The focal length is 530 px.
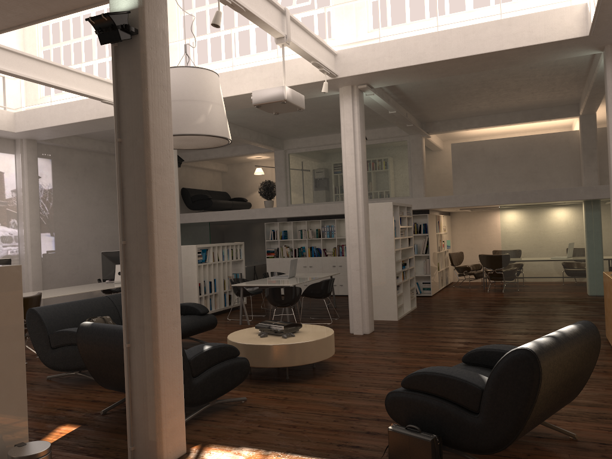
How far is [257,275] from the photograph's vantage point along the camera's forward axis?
76.6ft

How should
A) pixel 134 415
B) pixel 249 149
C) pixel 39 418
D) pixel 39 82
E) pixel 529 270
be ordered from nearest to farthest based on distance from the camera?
pixel 134 415 < pixel 39 418 < pixel 39 82 < pixel 529 270 < pixel 249 149

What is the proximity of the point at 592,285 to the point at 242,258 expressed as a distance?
959cm

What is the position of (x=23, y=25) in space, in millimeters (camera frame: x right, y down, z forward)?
(-3733, -2690, 7007)

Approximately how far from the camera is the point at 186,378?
18.9 feet

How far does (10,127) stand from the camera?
13.4 metres

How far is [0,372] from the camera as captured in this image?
4.33 m

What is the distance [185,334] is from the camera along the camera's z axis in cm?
942

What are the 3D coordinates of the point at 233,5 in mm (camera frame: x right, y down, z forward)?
(-909, -2834, 6692)

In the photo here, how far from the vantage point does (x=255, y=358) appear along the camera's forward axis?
24.1 feet

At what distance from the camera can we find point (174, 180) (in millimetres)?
5128

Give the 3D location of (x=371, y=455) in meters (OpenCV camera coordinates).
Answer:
(0.60, 2.08, 4.90)

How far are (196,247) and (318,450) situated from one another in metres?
8.89

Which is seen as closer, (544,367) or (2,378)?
(544,367)

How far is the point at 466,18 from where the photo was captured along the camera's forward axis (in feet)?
33.2

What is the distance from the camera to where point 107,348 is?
5.91m

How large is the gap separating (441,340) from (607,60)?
5.57m

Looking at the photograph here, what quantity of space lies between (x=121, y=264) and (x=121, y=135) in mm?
1200

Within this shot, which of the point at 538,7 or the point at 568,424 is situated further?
the point at 538,7

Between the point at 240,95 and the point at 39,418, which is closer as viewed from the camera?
the point at 39,418

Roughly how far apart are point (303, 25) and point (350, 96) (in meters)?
2.35

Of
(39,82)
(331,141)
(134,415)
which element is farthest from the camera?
(331,141)

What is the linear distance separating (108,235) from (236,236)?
708cm
